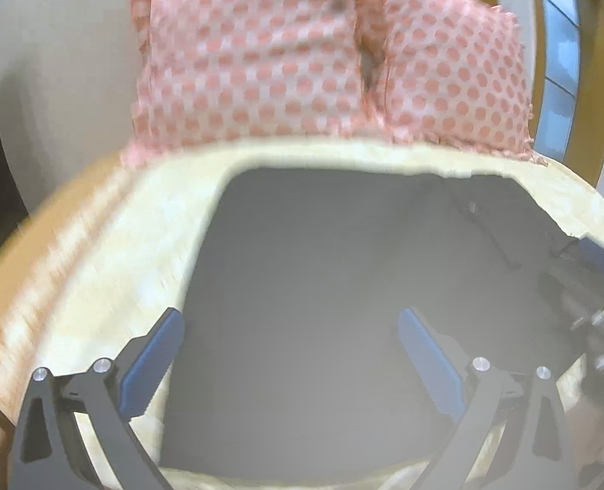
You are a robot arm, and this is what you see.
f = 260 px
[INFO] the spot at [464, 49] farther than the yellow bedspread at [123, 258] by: 0.11m
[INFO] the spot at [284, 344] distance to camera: 0.12m
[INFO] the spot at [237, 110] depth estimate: 0.39m
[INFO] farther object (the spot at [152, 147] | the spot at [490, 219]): The spot at [152, 147]
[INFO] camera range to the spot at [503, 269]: 0.15m
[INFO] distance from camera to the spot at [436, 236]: 0.18m
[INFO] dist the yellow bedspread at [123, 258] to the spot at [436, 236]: 0.27m
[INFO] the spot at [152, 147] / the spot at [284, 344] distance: 0.49m
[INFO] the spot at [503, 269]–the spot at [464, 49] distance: 0.46m
